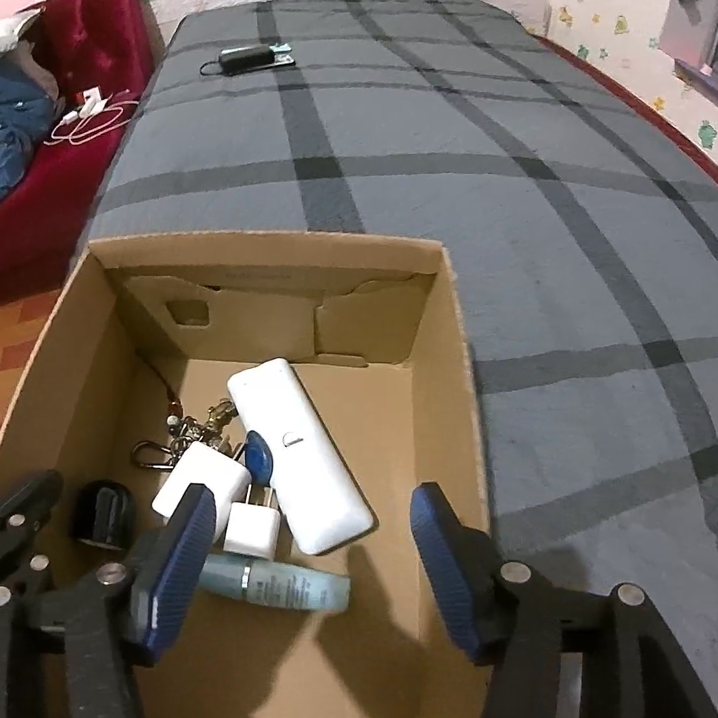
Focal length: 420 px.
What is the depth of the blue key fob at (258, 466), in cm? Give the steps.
Actual size ≈ 3.5 cm
Opposite edges: (254, 431), (261, 487)
Size in pixels = √((261 - 254)² + (487 - 431)²) = 56 px
Distance from the camera = focal length · actual size / size in pixels = 420 · 3.5 / 56 = 26.2 cm
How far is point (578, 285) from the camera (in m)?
0.348
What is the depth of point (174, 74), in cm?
69.1
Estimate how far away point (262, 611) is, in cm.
21.9
